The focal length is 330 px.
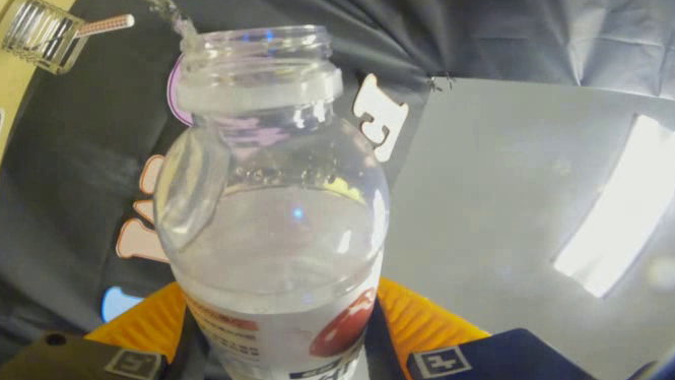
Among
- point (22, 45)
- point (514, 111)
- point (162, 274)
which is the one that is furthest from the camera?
point (514, 111)

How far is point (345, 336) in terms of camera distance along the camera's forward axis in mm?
100

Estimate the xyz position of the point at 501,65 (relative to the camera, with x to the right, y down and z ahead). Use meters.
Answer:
(0.687, -0.536, 1.144)

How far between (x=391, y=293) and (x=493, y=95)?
157.9cm

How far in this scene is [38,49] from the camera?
0.201 metres

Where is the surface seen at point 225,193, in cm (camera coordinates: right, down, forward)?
(-2.6, 0.1, 7.6)

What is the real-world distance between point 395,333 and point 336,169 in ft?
0.217

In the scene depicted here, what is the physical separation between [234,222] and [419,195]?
152.8cm

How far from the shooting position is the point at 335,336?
0.096 m

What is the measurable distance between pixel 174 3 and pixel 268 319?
2.790 feet

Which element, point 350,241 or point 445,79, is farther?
point 445,79

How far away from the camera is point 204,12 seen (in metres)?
0.678

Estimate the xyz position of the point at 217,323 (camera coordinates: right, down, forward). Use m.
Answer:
(-0.033, 0.047, 0.087)

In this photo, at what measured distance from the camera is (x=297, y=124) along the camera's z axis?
77mm

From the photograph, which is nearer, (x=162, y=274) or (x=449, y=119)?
(x=162, y=274)

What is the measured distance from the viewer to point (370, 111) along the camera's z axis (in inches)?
49.32

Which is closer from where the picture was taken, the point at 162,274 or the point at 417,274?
the point at 162,274

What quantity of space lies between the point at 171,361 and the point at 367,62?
1.228 meters

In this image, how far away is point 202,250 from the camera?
0.078 metres

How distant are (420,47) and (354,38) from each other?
0.291 meters

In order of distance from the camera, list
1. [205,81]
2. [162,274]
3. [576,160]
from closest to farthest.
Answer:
1. [205,81]
2. [162,274]
3. [576,160]

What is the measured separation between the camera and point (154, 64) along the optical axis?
0.643 m

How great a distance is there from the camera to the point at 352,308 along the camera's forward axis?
0.092m
